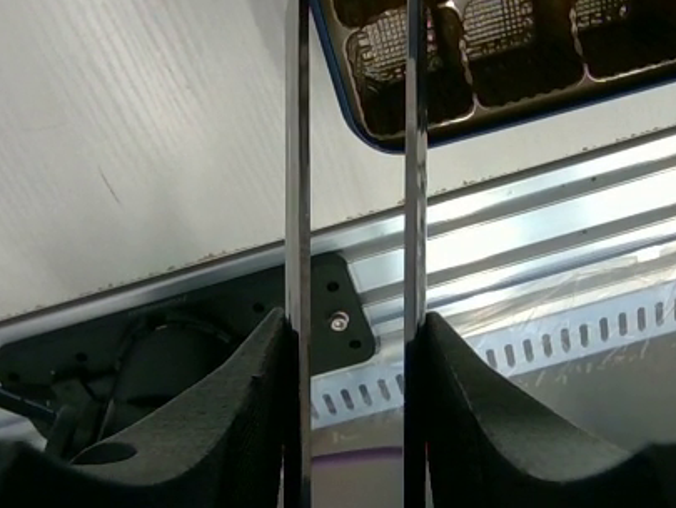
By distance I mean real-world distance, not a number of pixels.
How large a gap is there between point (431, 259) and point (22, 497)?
1.032 ft

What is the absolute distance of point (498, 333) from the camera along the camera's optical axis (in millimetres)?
371

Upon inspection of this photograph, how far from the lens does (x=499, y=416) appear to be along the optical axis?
0.281 feet

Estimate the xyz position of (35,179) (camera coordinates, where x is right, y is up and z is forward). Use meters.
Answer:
(-0.141, 0.035, 0.310)

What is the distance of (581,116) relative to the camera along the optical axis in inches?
11.99

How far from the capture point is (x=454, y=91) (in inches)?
10.02

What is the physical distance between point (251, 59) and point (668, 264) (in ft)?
0.809

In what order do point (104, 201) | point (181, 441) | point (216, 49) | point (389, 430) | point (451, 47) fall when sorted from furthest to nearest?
point (389, 430) > point (104, 201) > point (216, 49) > point (451, 47) > point (181, 441)

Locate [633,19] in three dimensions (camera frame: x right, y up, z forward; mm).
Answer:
(125, 99, 269)

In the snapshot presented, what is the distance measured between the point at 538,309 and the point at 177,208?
0.202 m

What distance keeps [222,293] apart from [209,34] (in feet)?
0.435

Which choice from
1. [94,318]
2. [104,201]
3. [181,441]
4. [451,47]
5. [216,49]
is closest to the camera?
[181,441]

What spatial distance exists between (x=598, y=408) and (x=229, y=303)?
242 millimetres

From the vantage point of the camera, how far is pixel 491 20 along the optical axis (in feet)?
0.893

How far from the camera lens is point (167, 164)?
30.9 centimetres

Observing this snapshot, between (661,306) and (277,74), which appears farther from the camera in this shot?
(661,306)

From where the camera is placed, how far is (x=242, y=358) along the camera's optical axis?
0.372 feet

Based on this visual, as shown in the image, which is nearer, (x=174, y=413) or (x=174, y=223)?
(x=174, y=413)

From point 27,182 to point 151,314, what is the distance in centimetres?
8.8

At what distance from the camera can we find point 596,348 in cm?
38.1

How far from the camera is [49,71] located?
283mm

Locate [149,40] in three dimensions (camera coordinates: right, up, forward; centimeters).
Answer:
(-7.9, 9.0, 27.8)

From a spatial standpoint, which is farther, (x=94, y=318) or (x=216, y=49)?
(x=94, y=318)
